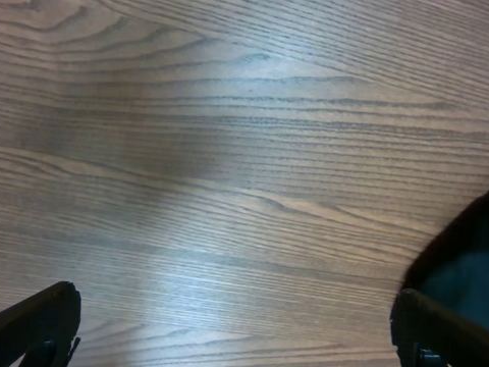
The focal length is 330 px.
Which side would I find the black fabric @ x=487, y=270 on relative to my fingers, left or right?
right
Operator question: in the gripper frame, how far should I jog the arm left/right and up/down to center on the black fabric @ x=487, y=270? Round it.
right 26 centimeters; down 16 centimeters
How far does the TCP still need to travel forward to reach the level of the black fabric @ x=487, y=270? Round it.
19 centimeters
